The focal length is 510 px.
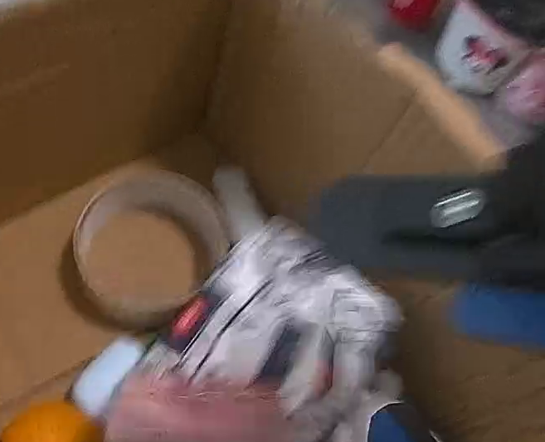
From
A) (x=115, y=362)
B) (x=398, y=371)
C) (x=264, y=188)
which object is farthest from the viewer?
(x=264, y=188)

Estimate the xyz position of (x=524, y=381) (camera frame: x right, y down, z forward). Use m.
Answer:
(0.125, 0.072, 0.217)

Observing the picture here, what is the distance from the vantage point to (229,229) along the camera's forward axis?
1.026 ft

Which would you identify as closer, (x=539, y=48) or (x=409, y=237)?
(x=409, y=237)

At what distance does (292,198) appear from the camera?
0.31 metres

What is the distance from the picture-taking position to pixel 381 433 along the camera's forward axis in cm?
10.7

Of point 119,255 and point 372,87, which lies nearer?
point 372,87

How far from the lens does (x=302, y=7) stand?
0.773 feet

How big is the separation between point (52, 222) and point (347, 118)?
0.19 m

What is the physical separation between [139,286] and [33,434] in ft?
0.36

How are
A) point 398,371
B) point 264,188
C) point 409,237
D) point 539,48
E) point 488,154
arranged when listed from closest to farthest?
point 409,237 → point 488,154 → point 398,371 → point 264,188 → point 539,48

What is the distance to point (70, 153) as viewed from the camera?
0.29 metres

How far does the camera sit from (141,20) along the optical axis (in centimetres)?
24.1

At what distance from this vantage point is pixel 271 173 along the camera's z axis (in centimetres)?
31.6

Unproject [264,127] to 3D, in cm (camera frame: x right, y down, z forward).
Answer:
(-0.4, -5.6, 30.1)

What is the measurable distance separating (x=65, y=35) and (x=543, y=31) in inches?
48.48

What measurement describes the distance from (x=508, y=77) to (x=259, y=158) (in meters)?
1.20

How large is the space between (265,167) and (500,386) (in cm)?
18.9

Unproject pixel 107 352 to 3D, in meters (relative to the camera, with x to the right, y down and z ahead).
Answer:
(-0.088, 0.071, 0.259)

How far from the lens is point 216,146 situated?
1.154 ft

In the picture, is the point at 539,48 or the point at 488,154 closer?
the point at 488,154

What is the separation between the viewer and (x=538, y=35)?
3.593 ft

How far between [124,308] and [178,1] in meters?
0.17
